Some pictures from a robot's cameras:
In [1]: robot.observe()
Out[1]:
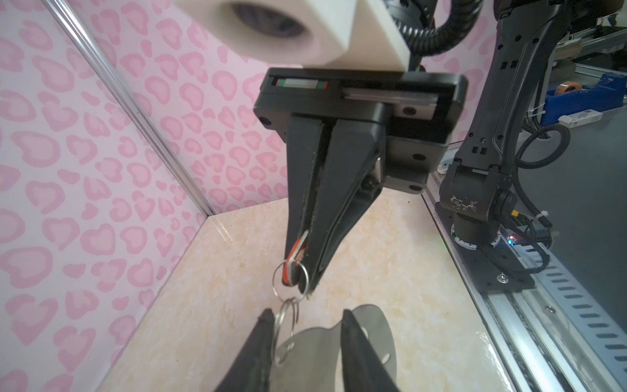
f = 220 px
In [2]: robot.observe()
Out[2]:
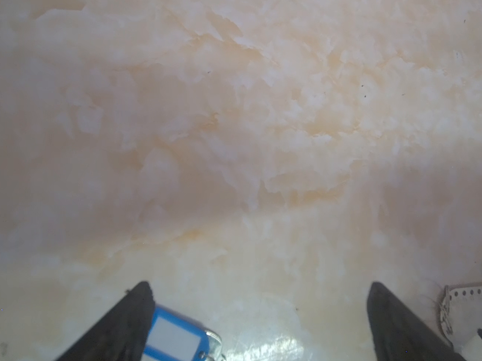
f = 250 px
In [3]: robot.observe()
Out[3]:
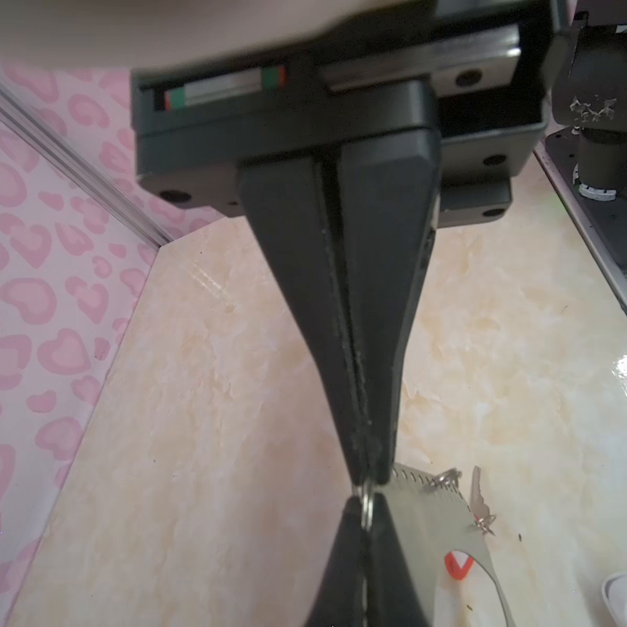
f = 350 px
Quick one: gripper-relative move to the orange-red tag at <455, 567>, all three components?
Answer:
Right 2.7 inches, then down 7.0 inches, then forward 3.4 inches
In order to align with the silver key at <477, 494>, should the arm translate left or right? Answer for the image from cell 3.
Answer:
Right
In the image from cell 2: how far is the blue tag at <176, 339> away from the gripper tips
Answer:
3.5 inches
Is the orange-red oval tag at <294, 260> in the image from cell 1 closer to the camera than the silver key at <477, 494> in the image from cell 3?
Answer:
Yes
